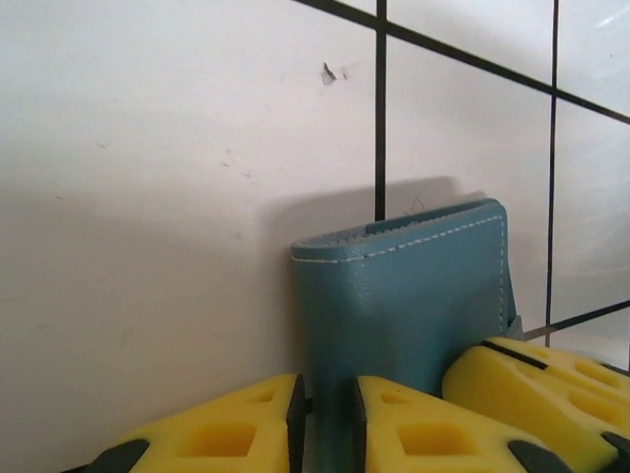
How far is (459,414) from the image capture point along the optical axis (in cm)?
7.0

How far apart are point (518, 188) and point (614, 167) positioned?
3.74 inches

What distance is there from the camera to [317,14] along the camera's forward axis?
0.103m

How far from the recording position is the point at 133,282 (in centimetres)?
8.1

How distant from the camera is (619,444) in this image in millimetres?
77

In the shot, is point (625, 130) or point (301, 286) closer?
point (301, 286)

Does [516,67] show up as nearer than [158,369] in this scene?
No

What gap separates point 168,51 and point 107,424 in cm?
7.2

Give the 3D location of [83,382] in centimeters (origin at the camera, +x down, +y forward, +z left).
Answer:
(2.6, 7.6, 4.2)

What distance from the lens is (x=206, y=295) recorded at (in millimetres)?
89

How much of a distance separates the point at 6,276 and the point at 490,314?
0.119 metres

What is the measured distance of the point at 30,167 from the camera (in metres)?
0.070

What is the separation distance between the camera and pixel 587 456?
0.078m

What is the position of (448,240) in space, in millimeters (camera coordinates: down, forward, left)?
(1, 108, -34)

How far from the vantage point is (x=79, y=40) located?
2.91 inches

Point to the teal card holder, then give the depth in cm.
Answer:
(409,293), 10.2 cm
